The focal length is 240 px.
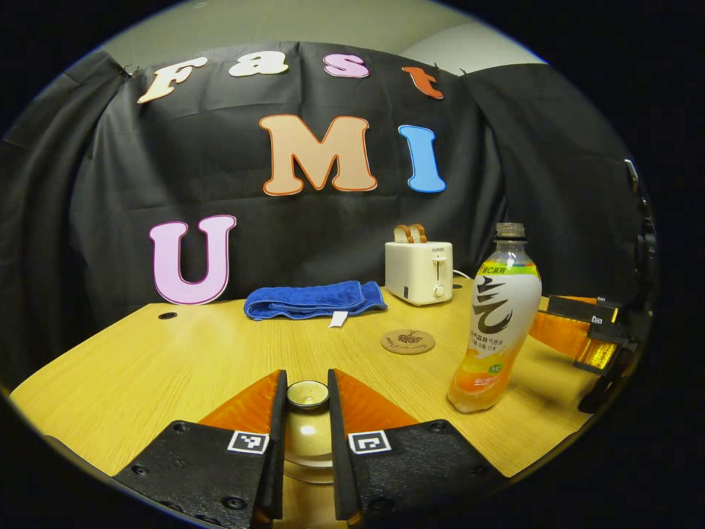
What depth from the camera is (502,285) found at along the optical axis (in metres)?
0.15

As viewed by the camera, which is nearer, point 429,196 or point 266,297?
point 266,297

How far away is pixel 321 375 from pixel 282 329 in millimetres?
209

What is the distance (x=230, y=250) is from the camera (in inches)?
28.40

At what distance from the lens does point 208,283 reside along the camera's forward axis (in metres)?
0.67

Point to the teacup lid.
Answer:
[308,395]

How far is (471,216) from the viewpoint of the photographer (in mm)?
1007

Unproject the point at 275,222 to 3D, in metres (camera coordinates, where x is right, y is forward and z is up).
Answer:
(-0.258, 0.751, 0.164)

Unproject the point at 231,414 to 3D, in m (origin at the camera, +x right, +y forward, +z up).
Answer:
(-0.056, 0.084, -0.087)

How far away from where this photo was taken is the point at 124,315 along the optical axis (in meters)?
0.57

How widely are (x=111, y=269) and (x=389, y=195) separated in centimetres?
114.4

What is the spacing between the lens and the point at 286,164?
0.70m

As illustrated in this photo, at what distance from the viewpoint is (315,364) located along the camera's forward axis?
32.1 centimetres

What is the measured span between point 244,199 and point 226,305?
40.7cm

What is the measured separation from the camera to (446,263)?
23.81 inches

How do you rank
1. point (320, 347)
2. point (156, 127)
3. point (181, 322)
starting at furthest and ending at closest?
point (156, 127)
point (181, 322)
point (320, 347)

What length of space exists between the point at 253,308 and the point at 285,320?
0.10 meters

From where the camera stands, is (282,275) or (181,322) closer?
(181,322)
